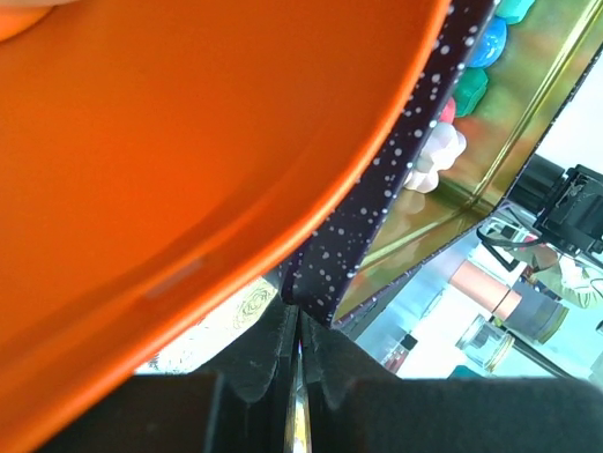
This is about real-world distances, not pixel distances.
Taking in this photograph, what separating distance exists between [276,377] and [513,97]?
19.4 cm

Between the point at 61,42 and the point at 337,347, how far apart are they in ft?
0.232

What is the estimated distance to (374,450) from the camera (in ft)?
0.097

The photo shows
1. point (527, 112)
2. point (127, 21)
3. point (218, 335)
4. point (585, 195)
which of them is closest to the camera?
point (127, 21)

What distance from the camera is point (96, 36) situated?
63 millimetres

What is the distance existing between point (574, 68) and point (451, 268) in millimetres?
672

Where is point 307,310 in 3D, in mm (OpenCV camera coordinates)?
(1, 20, 106)

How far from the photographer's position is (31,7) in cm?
6.4

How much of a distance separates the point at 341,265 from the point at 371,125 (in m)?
0.051

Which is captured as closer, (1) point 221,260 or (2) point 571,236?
(1) point 221,260

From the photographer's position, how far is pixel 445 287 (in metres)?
0.936

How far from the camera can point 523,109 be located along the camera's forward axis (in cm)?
21.6

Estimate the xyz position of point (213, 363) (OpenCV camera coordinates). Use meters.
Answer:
(-0.017, 0.026, 0.085)

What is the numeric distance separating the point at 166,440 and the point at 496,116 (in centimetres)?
22.9

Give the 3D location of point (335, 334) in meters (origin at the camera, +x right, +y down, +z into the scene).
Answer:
(0.008, 0.024, 0.100)

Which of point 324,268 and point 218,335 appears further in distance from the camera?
point 218,335

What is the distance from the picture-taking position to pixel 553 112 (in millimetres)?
212

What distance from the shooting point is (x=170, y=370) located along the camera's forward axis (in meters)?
0.172

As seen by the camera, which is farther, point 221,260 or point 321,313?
point 321,313

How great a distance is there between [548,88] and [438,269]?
53.1cm

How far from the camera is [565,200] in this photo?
481mm

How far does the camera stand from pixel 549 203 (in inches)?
19.63

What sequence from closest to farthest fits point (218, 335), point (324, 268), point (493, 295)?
point (324, 268), point (218, 335), point (493, 295)
